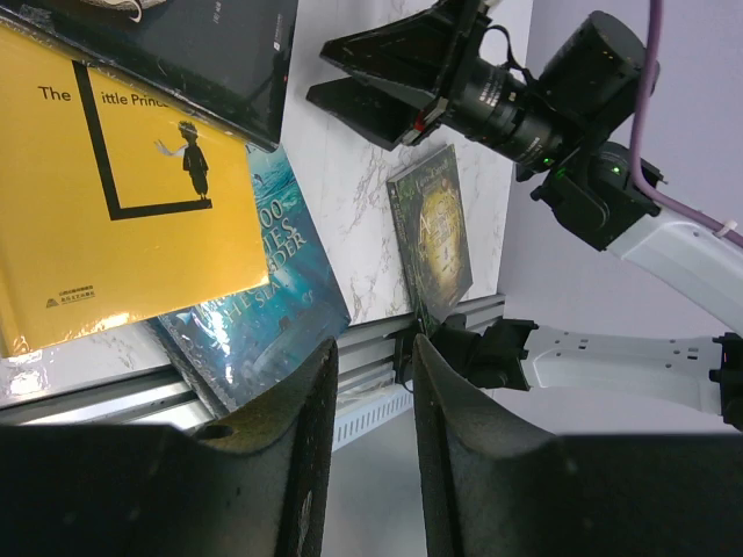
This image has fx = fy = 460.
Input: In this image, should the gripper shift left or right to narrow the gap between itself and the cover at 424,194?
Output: right
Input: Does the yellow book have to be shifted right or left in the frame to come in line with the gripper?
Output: right
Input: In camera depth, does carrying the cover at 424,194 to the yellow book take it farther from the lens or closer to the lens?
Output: closer
